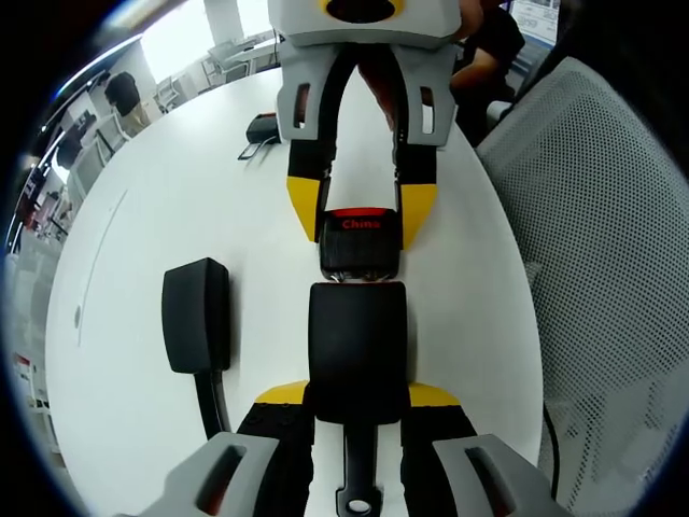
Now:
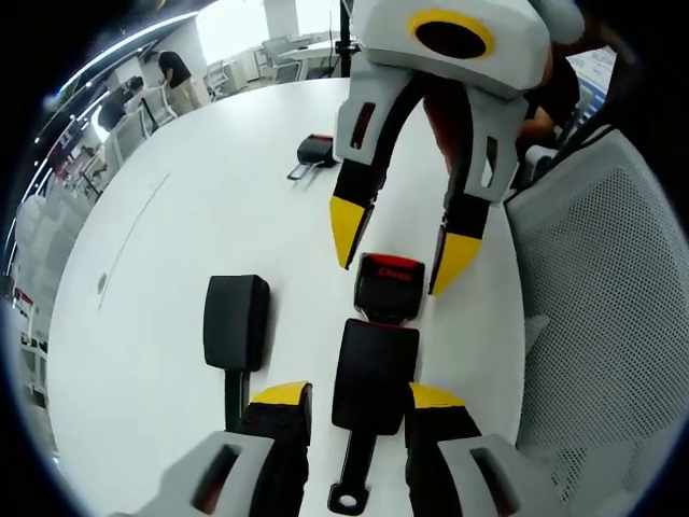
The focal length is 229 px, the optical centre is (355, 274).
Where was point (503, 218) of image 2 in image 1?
[474, 163]
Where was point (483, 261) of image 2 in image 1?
[461, 204]
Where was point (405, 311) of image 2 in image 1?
[382, 268]
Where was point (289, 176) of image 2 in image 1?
[240, 157]
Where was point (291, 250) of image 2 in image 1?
[247, 229]
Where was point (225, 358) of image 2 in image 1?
[190, 360]
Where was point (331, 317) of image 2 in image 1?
[298, 289]
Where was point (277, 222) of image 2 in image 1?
[231, 205]
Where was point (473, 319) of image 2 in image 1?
[463, 266]
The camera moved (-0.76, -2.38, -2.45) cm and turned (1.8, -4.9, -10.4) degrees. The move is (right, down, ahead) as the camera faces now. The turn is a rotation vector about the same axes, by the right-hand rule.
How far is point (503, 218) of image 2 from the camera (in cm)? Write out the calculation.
In image 1: (474, 163)
Lens distortion: too large to triangulate
Depth by eye ≈ 22.1 cm
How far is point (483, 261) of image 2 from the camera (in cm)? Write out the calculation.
In image 1: (461, 204)
Lens distortion: too large to triangulate
Depth by eye ≈ 19.7 cm
